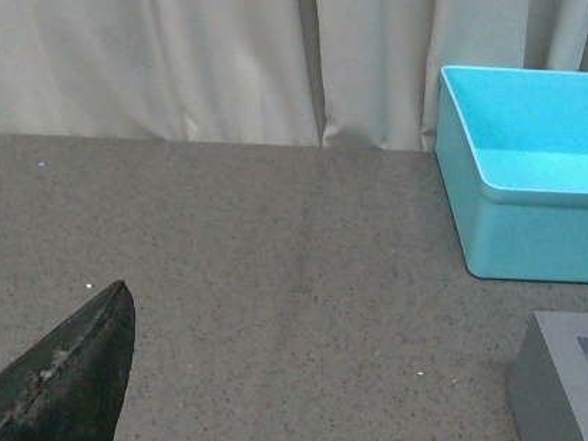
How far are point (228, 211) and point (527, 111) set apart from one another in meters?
0.353

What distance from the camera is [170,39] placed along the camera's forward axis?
0.597 m

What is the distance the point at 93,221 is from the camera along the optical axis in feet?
1.824

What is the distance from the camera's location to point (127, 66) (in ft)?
2.050

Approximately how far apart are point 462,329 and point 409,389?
77 mm

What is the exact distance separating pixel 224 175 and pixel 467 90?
0.285m

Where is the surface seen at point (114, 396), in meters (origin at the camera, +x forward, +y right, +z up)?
(0.092, -0.028, -0.028)

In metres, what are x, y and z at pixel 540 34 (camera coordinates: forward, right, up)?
(0.600, 0.269, 0.203)

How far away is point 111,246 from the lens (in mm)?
523

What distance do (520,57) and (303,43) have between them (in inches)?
9.25

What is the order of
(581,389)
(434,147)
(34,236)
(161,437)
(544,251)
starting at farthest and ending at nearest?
(434,147)
(34,236)
(544,251)
(161,437)
(581,389)

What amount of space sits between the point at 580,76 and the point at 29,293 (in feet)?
1.924

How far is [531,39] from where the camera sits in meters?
0.601

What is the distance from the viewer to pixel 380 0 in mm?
565

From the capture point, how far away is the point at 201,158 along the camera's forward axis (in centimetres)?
66.0

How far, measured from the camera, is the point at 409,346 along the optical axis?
0.432m

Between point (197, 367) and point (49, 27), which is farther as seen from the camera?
point (49, 27)

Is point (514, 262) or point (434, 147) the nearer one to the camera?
point (514, 262)

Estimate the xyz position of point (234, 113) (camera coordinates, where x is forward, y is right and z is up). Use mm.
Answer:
(656, -69, 125)

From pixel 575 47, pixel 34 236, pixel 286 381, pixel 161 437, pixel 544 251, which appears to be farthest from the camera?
pixel 575 47

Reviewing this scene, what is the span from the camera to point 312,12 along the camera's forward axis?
1.908 ft

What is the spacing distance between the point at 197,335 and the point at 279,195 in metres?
0.204

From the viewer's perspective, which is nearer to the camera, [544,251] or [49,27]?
[544,251]
